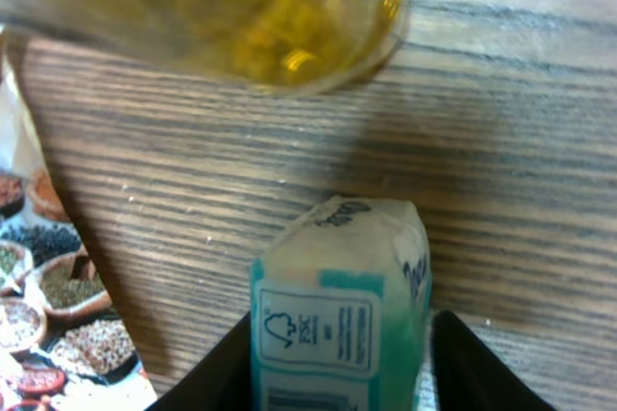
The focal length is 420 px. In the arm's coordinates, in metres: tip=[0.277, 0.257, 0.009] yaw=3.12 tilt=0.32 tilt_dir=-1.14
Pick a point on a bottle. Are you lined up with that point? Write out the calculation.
Bottle: pixel (279, 19)
Where the gripper would land: (363, 331)
Gap right in the picture ≈ -0.024 m
Gap up in the picture ≈ 0.073 m
Picture right, in the arm's axes = (cos(yaw), sin(yaw)) = (cos(3.12), sin(3.12)) = (-1.000, 0.022)
Picture up, in the arm's axes = (-sin(yaw), cos(yaw)) = (-0.022, -1.000)
Move = gap right × picture right + gap up × picture up = -0.024 × (-1.000, 0.022) + 0.073 × (-0.022, -1.000) = (0.022, -0.074) m
Target = tip + move = (0.277, 0.257) + (0.022, -0.074) = (0.299, 0.183) m
Length of the move = √(0.022² + (-0.074)²) = 0.077 m
Lined up (within 0.02 m)? 0.077 ≥ 0.02, so no
